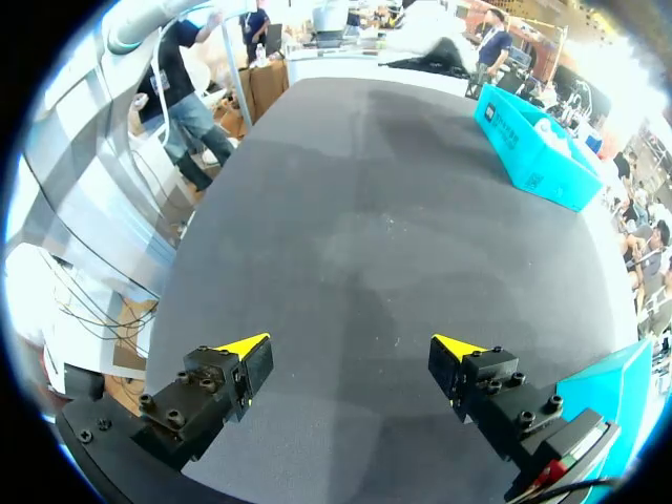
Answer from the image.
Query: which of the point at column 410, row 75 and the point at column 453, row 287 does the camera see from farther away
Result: the point at column 410, row 75
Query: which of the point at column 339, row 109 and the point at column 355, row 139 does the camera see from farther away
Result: the point at column 339, row 109
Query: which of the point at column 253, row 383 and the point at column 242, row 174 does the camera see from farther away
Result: the point at column 242, row 174
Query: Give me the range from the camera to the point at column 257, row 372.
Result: about 0.086 meters
